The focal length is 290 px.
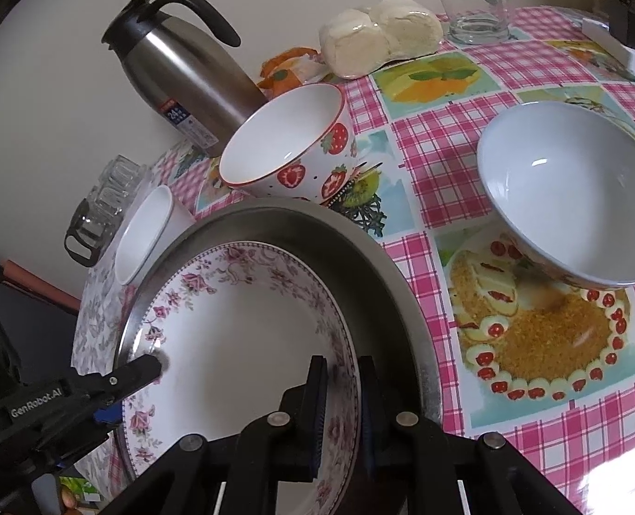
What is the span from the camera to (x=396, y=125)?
226mm

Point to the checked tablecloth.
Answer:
(540, 74)

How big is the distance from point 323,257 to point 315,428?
78 millimetres

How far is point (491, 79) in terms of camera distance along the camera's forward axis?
19.7 cm

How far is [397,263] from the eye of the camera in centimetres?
16.9

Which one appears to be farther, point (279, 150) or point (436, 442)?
point (279, 150)

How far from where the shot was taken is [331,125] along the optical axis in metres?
0.164

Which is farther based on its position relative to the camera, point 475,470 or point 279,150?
point 279,150

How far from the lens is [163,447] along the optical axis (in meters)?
0.139

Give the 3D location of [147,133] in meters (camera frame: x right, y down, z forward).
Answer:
(-0.382, -0.289, 0.519)

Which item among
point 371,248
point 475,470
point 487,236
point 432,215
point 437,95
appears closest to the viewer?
point 475,470

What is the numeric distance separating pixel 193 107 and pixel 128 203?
0.308 meters

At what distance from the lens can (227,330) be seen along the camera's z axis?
0.174 meters

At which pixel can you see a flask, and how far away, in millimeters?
(182, 78), 270 millimeters

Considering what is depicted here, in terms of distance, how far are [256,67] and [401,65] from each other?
283 millimetres

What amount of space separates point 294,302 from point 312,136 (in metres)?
0.168

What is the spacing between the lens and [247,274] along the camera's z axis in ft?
0.546

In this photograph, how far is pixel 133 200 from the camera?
498mm

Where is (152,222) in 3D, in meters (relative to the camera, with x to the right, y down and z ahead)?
(-0.199, -0.047, 0.302)

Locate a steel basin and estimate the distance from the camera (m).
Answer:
(377, 259), 0.115 m
